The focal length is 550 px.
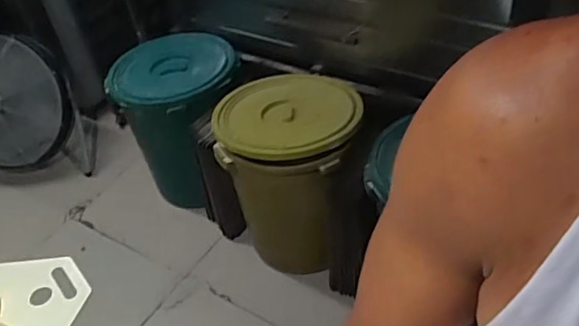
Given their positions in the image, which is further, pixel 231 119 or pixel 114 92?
pixel 114 92

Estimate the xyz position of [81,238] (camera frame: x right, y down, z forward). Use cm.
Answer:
(-78.3, 28.4, 206.5)

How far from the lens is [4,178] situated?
237.8cm

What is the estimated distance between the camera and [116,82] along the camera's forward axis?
1881 millimetres

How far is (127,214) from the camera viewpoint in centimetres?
211.0

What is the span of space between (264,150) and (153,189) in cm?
83.0

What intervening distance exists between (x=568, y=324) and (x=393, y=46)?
1.758 meters

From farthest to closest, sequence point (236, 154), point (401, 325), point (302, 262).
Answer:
point (302, 262)
point (236, 154)
point (401, 325)

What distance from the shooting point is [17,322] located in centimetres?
85.1

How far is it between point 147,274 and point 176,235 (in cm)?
17.9

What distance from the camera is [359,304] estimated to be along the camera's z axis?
410 mm

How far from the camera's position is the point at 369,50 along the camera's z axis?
187.1 centimetres

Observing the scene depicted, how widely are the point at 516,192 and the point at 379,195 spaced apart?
45.72 inches

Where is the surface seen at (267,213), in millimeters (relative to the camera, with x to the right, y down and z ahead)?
(-66, 154, 1677)

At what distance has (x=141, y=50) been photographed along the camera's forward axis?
1.996 metres

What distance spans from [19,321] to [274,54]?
1.319m

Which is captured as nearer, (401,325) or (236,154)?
(401,325)

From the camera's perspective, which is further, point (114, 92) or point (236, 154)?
point (114, 92)

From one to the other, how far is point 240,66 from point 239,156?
524 mm

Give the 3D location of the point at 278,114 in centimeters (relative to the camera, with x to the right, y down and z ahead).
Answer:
(-3.4, -14.3, 163.2)

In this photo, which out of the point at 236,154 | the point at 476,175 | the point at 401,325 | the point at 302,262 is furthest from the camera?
the point at 302,262

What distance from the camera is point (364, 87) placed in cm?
182.6

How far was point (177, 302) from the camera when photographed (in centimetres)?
181.7
